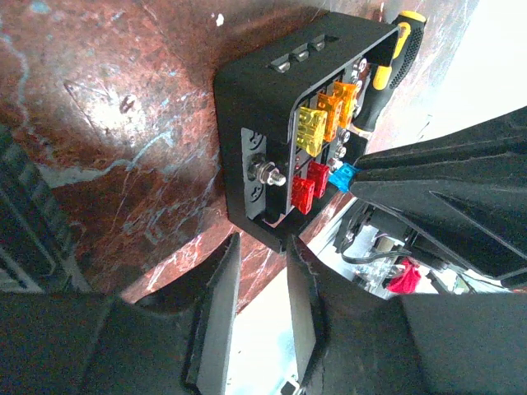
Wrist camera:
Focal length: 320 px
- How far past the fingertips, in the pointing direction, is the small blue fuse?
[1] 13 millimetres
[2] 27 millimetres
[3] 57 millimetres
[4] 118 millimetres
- [2]
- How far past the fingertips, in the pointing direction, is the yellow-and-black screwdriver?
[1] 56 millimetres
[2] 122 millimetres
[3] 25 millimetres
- [2]
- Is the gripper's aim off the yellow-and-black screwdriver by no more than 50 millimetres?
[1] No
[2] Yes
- [1]
